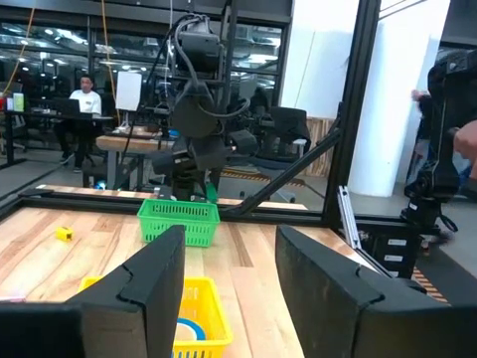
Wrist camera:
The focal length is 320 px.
The sideways and vertical offset from the gripper's axis to the yellow basket at (202, 308) is 1.2 cm left and 22.0 cm down.
From the viewpoint of this photo, the yellow basket at (202, 308) is 38.7 cm away.
